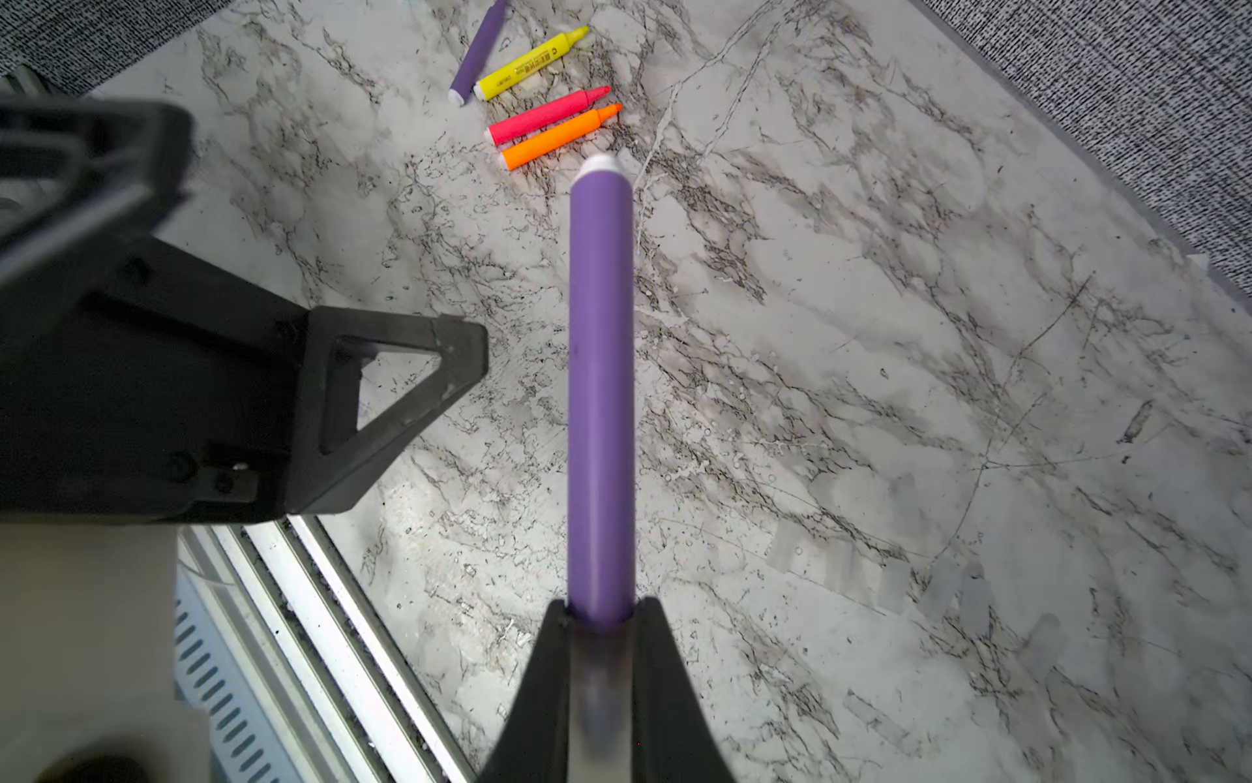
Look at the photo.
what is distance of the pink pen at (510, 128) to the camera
roughly 392 millimetres

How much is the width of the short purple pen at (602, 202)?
roughly 14 millimetres

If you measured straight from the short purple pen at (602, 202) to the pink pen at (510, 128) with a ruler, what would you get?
roughly 349 millimetres

